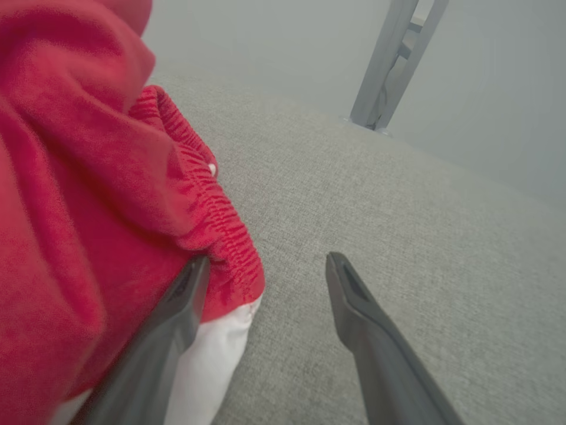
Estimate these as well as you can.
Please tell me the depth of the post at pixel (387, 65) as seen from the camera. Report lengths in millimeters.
489

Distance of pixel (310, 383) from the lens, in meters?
0.110

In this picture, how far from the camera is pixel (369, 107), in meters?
0.542

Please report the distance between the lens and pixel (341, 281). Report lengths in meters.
0.093

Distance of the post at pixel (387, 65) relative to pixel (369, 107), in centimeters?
7.6

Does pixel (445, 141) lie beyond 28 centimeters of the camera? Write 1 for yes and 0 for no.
1

